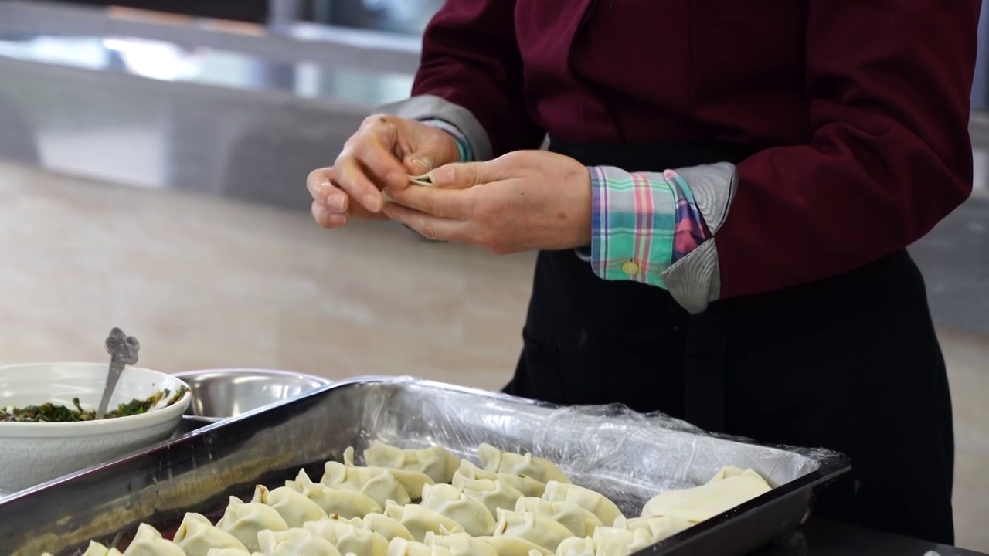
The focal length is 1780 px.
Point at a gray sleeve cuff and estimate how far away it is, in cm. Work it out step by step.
Pixel: (702, 259)
Opposite edges: (688, 310), (716, 164)
Apparent size = sqrt((716 - 688)^2 + (310 - 164)^2) = 149 px
Actual size: about 13.5 cm
Depth = focal length * actual size / apparent size = 1780 * 13.5 / 149 = 161.3 cm
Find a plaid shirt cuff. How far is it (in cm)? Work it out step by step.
Pixel: (641, 224)
Opposite edges: (636, 172), (649, 284)
Apparent size = sqrt((649 - 636)^2 + (284 - 172)^2) = 113 px
Actual size: about 10.2 cm
Depth = focal length * actual size / apparent size = 1780 * 10.2 / 113 = 160.7 cm
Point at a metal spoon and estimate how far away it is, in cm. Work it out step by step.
Pixel: (117, 364)
Opposite edges: (100, 418), (126, 334)
Apparent size = sqrt((126 - 100)^2 + (418 - 334)^2) = 88 px
Actual size: about 8.6 cm
Depth = focal length * actual size / apparent size = 1780 * 8.6 / 88 = 174.0 cm
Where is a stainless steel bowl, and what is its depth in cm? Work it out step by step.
Pixel: (243, 391)
Opposite edges: (193, 397), (331, 381)
Apparent size = sqrt((331 - 193)^2 + (397 - 381)^2) = 139 px
Actual size: about 14.9 cm
Depth = focal length * actual size / apparent size = 1780 * 14.9 / 139 = 190.8 cm
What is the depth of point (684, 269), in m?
1.612
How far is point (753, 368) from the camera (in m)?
1.745
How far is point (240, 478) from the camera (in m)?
1.653
